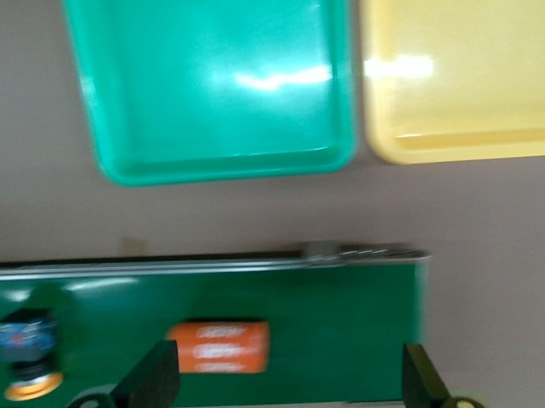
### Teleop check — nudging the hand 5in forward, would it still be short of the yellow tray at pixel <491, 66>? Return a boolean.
true

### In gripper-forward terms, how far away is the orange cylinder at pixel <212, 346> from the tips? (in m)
0.170m

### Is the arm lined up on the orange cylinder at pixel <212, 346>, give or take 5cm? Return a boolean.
false

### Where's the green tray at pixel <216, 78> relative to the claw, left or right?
left

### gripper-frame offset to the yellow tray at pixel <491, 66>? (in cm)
right by 18.2cm; up by 17.9cm; forward by 23.0cm

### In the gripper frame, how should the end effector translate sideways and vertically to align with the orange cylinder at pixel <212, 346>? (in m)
left by 0.083m; down by 0.079m

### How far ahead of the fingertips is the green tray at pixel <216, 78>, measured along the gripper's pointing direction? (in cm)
23.4cm

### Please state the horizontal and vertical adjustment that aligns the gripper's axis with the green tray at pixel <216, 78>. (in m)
left by 0.088m; up by 0.168m

